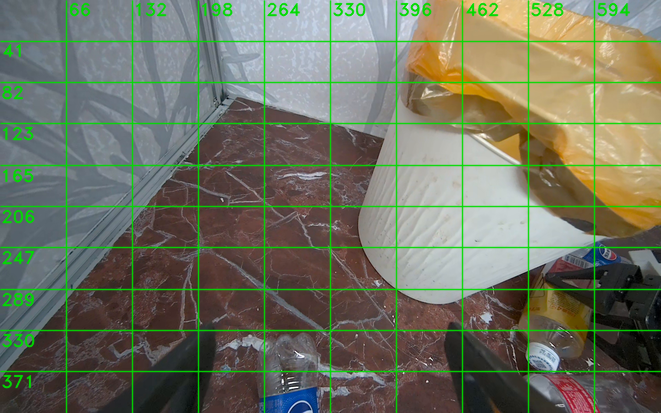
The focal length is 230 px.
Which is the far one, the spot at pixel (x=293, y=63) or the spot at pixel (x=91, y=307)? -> spot at pixel (x=293, y=63)
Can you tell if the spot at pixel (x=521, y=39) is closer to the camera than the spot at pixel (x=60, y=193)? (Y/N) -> Y
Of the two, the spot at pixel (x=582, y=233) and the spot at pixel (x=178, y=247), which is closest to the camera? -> spot at pixel (x=582, y=233)
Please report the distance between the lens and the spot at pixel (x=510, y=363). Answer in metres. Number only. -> 0.318
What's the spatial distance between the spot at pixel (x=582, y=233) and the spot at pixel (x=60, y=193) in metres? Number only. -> 0.575
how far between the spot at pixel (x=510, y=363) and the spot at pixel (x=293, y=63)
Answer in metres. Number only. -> 0.640
